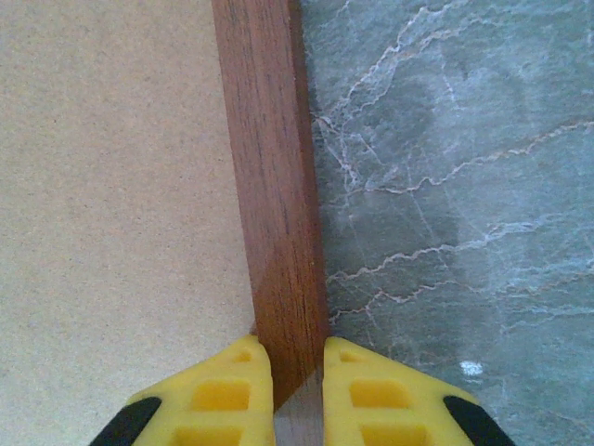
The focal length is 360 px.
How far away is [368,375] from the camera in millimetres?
71

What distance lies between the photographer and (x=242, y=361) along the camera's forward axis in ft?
0.255

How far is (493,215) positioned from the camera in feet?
0.277

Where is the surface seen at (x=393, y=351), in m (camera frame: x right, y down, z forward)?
(0.025, 0.035, 0.097)

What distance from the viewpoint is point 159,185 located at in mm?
96

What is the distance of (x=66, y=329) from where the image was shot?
0.114 m

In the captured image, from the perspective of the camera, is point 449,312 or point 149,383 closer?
point 449,312

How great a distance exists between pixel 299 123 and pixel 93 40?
5.9 centimetres

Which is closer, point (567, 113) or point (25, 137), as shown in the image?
point (567, 113)

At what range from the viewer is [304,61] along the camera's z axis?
0.082 meters

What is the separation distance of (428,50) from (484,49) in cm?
1.2

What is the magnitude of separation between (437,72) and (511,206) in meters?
0.035

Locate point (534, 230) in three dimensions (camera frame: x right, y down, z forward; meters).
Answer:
(0.054, 0.003, 0.084)

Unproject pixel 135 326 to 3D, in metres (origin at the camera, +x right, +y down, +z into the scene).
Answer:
(-0.050, 0.032, 0.109)

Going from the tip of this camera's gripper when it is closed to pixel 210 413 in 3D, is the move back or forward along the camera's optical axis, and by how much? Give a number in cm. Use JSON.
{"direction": "back", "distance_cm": 3.4}

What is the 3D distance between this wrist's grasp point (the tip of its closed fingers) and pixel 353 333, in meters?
0.015

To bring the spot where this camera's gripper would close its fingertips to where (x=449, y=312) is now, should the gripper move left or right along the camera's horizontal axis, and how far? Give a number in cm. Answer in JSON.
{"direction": "right", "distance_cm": 3.7}

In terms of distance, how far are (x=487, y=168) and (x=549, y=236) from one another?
0.022 meters

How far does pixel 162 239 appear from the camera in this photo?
100 mm

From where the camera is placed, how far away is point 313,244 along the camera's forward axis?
3.25 inches

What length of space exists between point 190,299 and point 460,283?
0.238 ft

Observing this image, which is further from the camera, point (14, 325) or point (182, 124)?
point (14, 325)

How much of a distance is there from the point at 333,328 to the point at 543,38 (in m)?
0.082

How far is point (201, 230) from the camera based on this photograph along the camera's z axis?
0.318ft

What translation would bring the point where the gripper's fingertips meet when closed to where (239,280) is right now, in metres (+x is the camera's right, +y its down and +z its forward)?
(-0.017, -0.019, 0.005)
